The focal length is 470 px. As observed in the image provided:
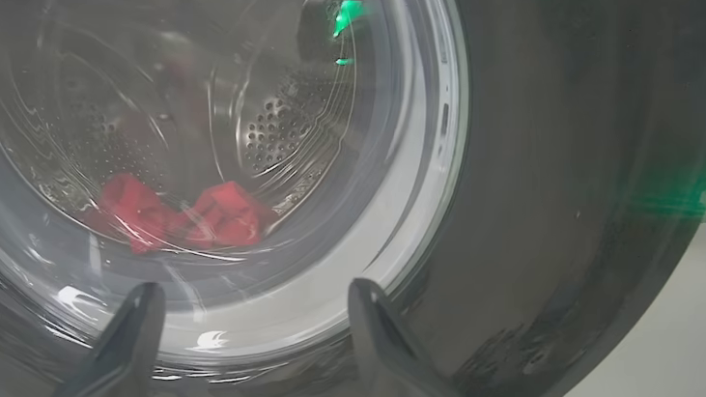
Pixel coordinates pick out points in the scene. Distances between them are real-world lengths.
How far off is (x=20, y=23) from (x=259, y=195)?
0.695 feet

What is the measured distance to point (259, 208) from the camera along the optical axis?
39.8cm

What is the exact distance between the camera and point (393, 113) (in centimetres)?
35.3

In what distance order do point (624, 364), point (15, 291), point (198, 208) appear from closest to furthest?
point (15, 291), point (198, 208), point (624, 364)

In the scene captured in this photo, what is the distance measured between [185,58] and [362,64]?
128 mm

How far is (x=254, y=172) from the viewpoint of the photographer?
391 mm

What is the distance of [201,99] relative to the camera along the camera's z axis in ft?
1.185

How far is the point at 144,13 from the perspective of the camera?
1.042 feet

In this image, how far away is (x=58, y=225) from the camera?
13.44 inches

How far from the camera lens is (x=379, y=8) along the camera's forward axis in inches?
12.87

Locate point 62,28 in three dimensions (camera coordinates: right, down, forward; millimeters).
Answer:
(-197, -118, 301)

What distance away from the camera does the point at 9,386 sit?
0.277m

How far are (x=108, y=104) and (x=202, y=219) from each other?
12.1 centimetres

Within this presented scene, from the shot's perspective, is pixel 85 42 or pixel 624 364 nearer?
pixel 85 42

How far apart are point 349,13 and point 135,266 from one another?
0.255m

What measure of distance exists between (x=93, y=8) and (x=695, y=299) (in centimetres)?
134.8

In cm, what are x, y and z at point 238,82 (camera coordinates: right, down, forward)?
(-8.7, -8.8, 36.0)

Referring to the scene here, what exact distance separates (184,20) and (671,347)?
3.528 ft

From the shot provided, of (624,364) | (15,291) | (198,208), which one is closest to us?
(15,291)

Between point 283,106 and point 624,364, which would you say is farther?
point 624,364

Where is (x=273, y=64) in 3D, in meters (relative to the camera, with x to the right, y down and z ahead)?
(-0.059, -0.098, 0.355)

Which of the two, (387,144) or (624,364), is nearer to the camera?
(387,144)

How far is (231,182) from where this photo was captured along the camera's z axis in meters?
0.393
